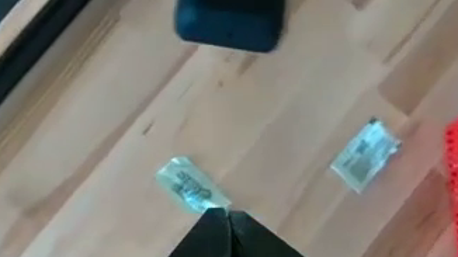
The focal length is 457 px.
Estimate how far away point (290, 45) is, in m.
0.396
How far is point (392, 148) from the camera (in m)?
0.395
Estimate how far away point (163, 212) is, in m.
0.387
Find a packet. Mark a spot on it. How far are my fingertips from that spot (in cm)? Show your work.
Where the fingertips would meet: pixel (232, 235), depth ~ 11.0 cm
Packet: pixel (190, 184), depth ~ 38.8 cm
Ahead = object depth - fingertip depth = 38.8 - 11.0 = 27.8 cm
Right of the fingertips ~ -1.0 cm
Down from the fingertips ~ 0.5 cm
Total distance = sqrt(ahead**2 + right**2 + down**2) = sqrt(27.8**2 + (-1.0)**2 + 0.5**2) = 27.8 cm
